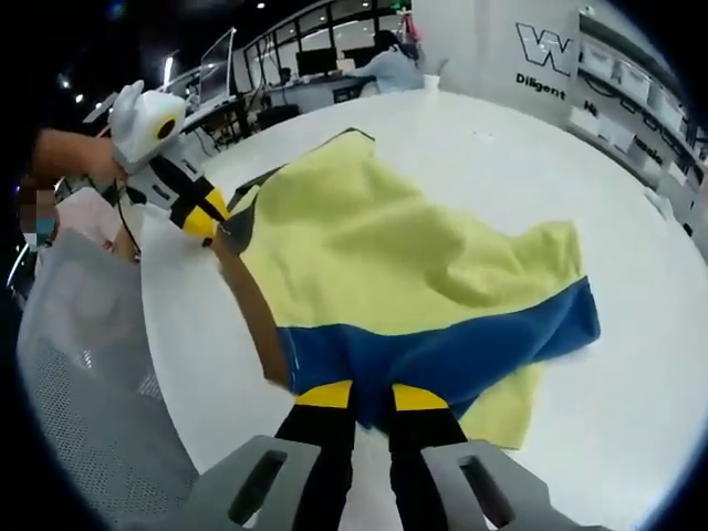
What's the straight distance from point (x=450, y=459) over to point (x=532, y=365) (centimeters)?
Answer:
About 10.4cm apart.
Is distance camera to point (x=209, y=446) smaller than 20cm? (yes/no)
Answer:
Yes
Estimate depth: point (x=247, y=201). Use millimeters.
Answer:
Around 222mm.
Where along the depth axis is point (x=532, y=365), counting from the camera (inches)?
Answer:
About 4.5in from the camera.
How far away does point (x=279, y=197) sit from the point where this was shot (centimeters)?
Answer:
Roughly 18.9cm from the viewpoint.
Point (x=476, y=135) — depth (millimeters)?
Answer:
Maybe 359mm.
